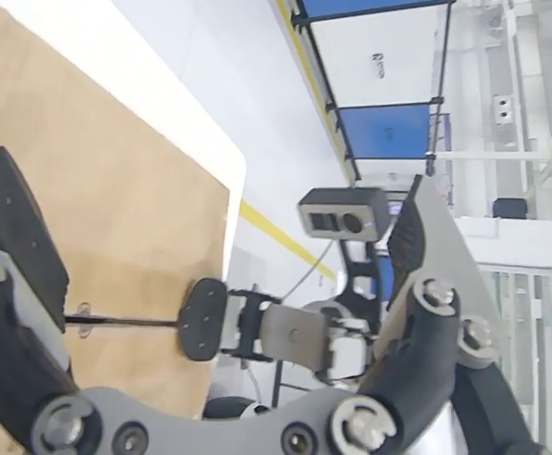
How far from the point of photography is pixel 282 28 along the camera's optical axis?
115.07 inches

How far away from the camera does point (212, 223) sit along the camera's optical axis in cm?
34.2

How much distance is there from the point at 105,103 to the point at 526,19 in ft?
20.877

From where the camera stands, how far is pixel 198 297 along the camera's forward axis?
30.9 centimetres

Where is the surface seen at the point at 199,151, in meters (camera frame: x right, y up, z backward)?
(-0.122, 0.123, -0.637)

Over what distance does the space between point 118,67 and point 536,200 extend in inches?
238.17

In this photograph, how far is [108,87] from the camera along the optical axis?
422mm

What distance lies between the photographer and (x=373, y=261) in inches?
13.75

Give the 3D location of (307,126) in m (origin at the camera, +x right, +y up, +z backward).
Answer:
(0.308, 0.944, -3.771)

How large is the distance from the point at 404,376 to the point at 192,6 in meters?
1.963

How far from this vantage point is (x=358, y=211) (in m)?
0.312

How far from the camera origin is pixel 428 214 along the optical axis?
0.116 m

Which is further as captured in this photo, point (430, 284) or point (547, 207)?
point (547, 207)

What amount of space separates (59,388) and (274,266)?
301.0cm

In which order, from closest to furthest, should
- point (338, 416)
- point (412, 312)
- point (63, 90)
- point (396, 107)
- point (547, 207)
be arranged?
point (338, 416)
point (412, 312)
point (63, 90)
point (396, 107)
point (547, 207)

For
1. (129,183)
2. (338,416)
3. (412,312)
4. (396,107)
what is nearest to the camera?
(338,416)

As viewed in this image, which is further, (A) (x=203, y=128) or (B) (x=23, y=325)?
(A) (x=203, y=128)

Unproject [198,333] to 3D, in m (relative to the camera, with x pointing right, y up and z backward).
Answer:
(-0.058, -0.079, -0.309)

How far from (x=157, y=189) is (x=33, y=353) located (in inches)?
7.80

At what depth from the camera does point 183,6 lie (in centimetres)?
162.3

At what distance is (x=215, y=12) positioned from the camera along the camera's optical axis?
6.279 feet

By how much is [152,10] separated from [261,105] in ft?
4.205

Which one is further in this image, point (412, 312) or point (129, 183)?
point (129, 183)
